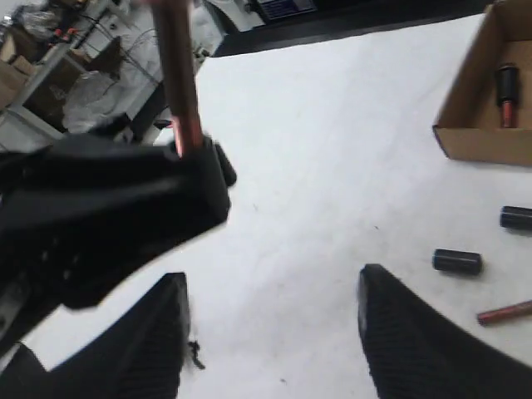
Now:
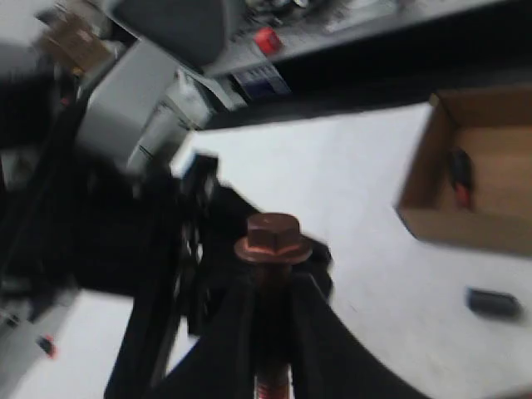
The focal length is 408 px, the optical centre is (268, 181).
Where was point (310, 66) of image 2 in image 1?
out of view
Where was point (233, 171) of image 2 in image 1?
[249, 100]
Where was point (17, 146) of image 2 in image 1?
moved
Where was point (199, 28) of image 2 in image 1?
out of view
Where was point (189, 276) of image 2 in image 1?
moved
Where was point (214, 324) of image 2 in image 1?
on the gripper
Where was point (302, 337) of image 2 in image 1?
on the gripper
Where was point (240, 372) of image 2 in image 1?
on the gripper
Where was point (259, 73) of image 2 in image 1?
out of view
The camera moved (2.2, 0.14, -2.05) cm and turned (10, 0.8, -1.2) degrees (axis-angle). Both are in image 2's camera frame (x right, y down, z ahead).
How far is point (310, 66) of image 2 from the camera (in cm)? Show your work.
Match in image 1: out of view, so can't triangulate
Depth by eye ≈ 74.7 cm
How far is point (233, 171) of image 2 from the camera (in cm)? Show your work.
Match in image 1: (249, 100)
Lens distortion: small
Without the rotation = (249, 100) rotated by (-10, -0.8, 1.2) degrees = (245, 172)
Parallax in x = 245 − 233 = 12 px
Pixels from centre = 245 − 268 = -23 px
Depth = (focal length × move right − pixels from centre × move ahead) / parallax = (408 × 2.2 − (-23) × (-2.05)) / 12 = (897.6 − 47.15) / 12 = 850.45 / 12 = 70.9 cm
